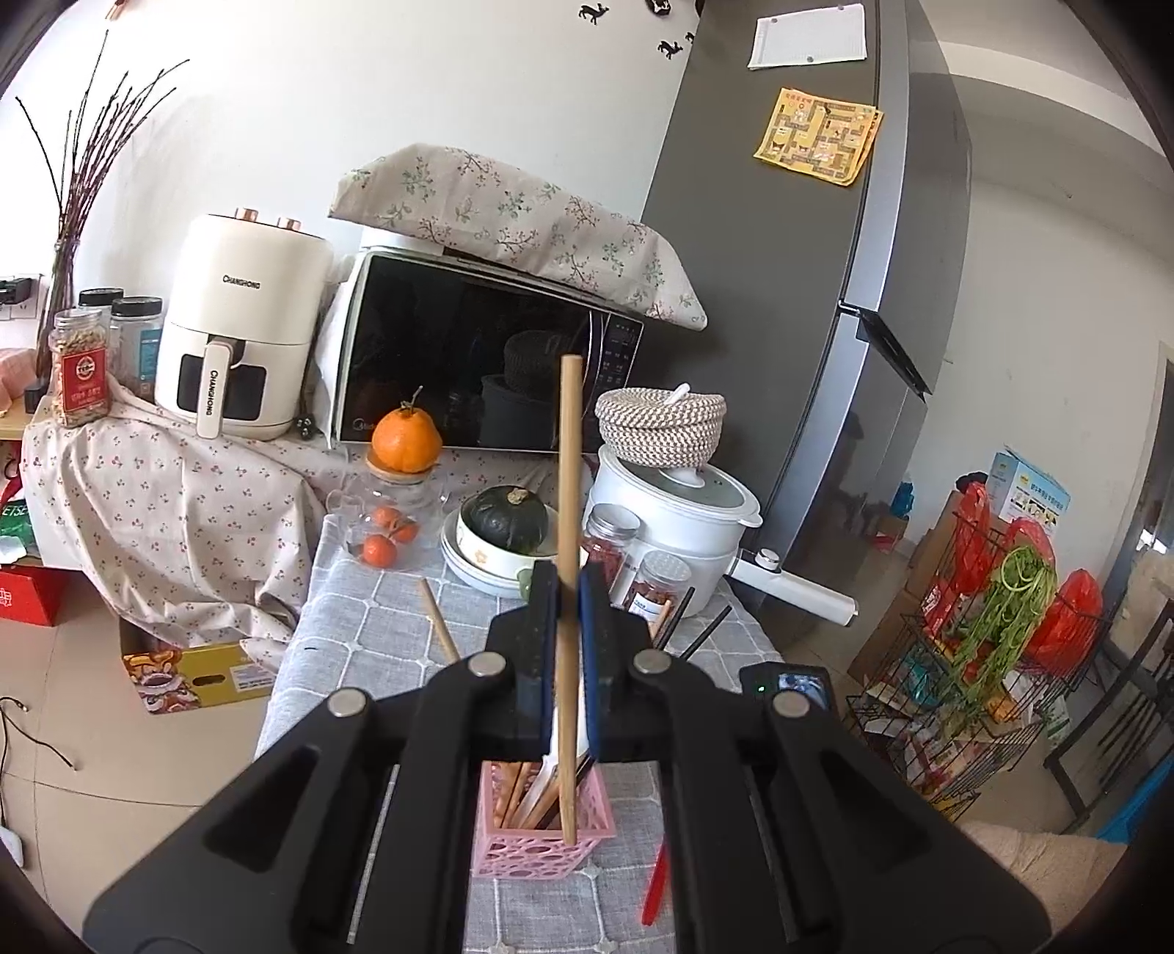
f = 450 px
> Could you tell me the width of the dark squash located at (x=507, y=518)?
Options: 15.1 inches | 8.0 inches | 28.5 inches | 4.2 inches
4.2 inches
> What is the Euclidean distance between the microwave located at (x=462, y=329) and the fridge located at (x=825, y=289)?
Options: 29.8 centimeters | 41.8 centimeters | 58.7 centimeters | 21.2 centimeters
58.7 centimeters
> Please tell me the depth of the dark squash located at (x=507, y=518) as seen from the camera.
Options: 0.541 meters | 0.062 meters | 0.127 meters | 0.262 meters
0.541 meters
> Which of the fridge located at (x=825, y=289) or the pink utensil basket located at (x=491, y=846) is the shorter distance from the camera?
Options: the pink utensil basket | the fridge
the pink utensil basket
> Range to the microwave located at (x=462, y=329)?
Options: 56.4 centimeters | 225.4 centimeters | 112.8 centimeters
56.4 centimeters
